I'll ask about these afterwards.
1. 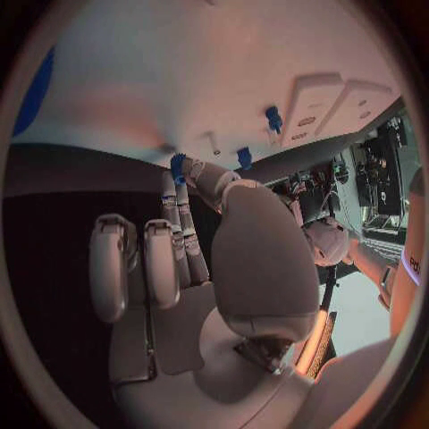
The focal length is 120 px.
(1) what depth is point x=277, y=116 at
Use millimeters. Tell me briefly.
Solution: Close to 93 millimetres.
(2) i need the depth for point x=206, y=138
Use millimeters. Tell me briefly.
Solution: The depth is 125 millimetres.
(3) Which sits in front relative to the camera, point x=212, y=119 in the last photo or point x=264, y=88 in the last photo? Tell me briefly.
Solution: Point x=264, y=88 in the last photo is nearer the lens.
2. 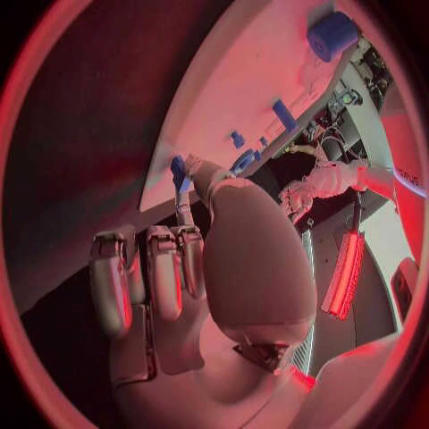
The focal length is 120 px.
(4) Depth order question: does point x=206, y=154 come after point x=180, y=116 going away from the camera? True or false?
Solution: true
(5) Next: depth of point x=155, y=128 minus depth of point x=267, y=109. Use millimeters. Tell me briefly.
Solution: Around -46 millimetres, I think.
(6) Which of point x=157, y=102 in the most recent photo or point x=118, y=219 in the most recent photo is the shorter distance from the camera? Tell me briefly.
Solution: That's point x=157, y=102 in the most recent photo.
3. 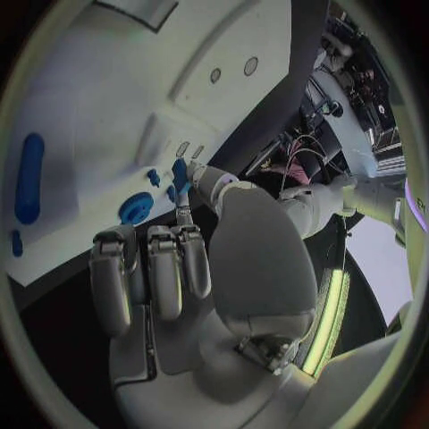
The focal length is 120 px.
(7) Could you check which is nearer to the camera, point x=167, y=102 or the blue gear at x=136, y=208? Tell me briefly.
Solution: Point x=167, y=102 is nearer.
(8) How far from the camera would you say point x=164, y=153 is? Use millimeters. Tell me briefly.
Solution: Roughly 134 millimetres from the viewpoint.
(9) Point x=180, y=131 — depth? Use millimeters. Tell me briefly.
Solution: Maybe 123 millimetres.
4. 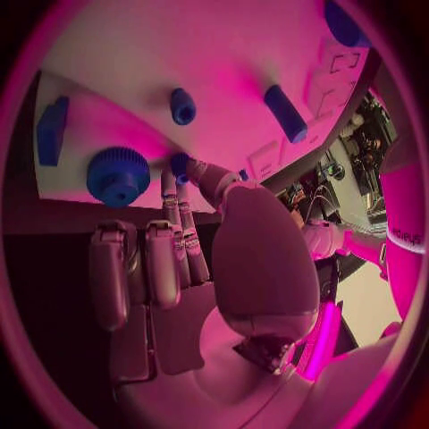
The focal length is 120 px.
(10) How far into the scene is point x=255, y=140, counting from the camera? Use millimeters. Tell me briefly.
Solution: I'd say 133 millimetres.
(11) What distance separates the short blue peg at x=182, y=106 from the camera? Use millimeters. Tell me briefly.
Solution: Its depth is about 49 millimetres.
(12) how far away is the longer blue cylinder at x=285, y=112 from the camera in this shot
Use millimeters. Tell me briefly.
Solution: Close to 64 millimetres.
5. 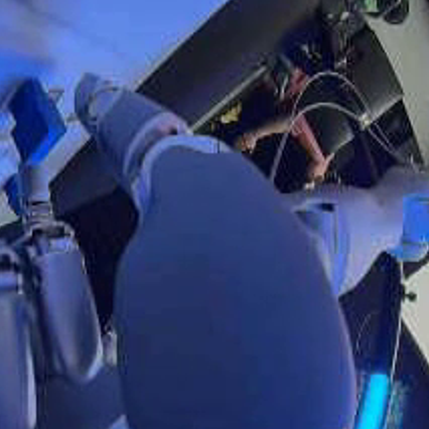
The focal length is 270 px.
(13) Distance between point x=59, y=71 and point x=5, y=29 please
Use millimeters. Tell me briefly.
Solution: ~42 millimetres
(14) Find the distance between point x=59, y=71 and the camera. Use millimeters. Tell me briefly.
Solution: It's about 109 millimetres away.
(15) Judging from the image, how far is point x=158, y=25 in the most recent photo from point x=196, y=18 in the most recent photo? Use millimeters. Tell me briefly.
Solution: 43 millimetres
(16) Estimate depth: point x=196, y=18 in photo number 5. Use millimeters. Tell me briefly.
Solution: I'd estimate 179 millimetres.
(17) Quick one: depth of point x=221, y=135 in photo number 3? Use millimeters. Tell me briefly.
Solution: About 194 millimetres.
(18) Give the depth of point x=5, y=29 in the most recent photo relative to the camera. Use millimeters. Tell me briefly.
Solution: I'd estimate 67 millimetres.
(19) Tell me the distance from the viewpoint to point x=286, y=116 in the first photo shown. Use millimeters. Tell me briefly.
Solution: Depth: 101 millimetres.
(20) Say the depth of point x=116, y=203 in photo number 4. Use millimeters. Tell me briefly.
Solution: About 100 millimetres.
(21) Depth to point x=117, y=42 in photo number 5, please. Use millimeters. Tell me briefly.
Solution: Depth: 130 millimetres.
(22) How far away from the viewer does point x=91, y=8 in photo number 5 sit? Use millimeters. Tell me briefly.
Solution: About 92 millimetres from the camera.
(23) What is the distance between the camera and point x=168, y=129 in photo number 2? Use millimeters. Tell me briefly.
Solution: Estimated at 81 millimetres.
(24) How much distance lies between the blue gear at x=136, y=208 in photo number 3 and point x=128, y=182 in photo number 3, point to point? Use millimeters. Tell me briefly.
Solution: Looks like 47 millimetres.
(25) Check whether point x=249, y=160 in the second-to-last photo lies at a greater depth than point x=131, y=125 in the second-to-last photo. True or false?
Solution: true
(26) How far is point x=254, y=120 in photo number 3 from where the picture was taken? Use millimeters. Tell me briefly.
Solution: That's 223 millimetres.
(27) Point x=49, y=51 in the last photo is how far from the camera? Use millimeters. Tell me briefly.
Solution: 93 millimetres from the camera.
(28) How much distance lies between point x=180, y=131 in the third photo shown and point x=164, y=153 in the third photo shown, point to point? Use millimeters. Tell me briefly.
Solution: I get 30 millimetres.
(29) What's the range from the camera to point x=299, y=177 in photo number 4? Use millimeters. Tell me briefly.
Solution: It's 494 millimetres away.
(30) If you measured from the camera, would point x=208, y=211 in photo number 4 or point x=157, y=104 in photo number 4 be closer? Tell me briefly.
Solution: point x=157, y=104 in photo number 4
